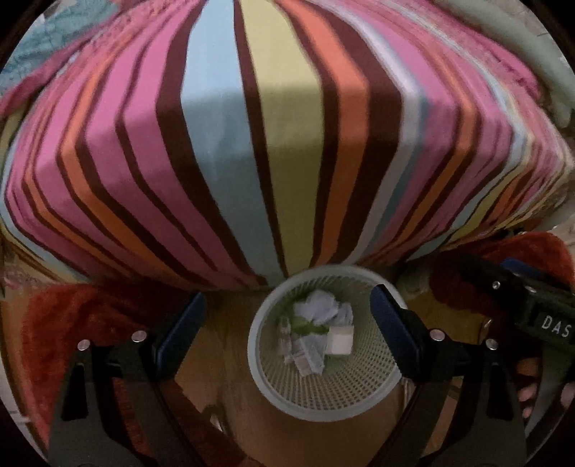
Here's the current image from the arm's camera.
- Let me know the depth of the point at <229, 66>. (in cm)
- Its depth is about 9.0 cm.
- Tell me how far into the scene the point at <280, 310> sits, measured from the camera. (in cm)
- Around 38.0 cm.
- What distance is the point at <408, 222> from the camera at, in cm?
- Estimated at 20.4 cm.
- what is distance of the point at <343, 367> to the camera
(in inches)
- It's roughly 15.5 in from the lens.
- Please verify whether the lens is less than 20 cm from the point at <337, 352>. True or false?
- false
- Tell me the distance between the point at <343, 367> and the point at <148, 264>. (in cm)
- Straight line: 41.3 cm.
